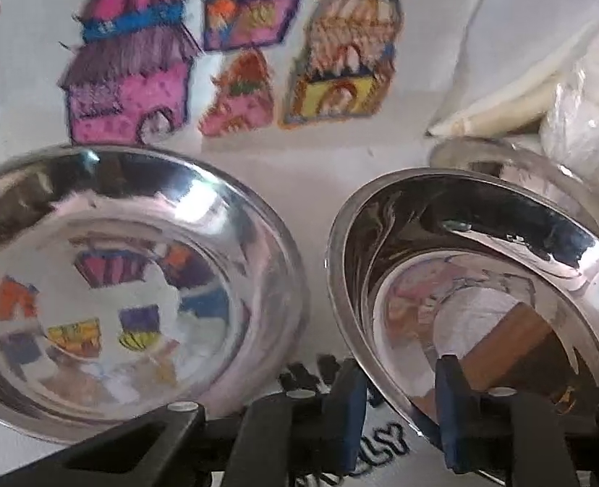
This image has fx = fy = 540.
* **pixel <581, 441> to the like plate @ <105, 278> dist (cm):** 20.2
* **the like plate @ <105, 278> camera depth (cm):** 23.0
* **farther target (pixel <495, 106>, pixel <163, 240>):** pixel <495, 106>
